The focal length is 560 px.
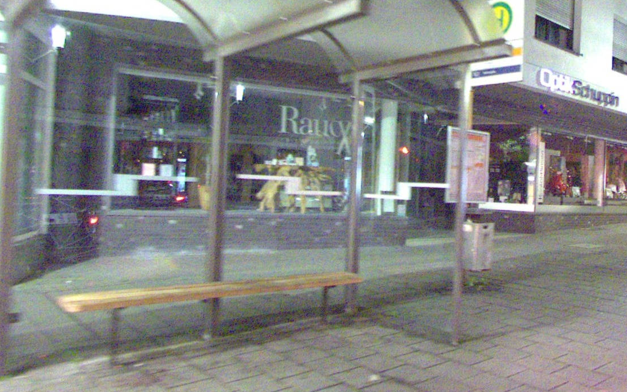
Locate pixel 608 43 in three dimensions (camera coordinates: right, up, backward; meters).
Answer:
(8.11, 4.03, -14.75)

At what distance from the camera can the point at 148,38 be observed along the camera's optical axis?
8516 mm

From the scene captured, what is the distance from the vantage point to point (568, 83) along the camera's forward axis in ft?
36.7

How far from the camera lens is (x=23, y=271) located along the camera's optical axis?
22.6 ft

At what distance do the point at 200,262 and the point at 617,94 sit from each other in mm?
10282

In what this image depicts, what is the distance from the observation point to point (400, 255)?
9123 millimetres

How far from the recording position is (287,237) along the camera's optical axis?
31.0 ft

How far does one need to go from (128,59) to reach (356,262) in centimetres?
450

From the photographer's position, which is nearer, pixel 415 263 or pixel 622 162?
pixel 415 263

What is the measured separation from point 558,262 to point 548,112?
5797mm

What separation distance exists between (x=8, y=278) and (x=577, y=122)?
1285 cm

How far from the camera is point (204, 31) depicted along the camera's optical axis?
15.6 feet

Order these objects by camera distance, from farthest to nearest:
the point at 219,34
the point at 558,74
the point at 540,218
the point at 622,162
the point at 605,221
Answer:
1. the point at 622,162
2. the point at 605,221
3. the point at 540,218
4. the point at 558,74
5. the point at 219,34

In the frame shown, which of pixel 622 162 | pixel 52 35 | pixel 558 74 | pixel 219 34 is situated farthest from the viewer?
pixel 622 162

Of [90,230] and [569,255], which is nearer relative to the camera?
[90,230]

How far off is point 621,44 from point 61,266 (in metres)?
15.6

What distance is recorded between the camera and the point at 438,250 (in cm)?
962

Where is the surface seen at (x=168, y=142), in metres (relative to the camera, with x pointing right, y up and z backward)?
(-4.62, 1.68, -18.34)

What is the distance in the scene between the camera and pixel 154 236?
8.75 meters

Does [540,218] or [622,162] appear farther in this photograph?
[622,162]

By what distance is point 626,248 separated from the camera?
10175 millimetres

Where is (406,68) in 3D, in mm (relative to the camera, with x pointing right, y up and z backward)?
(840, 1110, -4980)

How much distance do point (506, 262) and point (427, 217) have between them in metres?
5.79
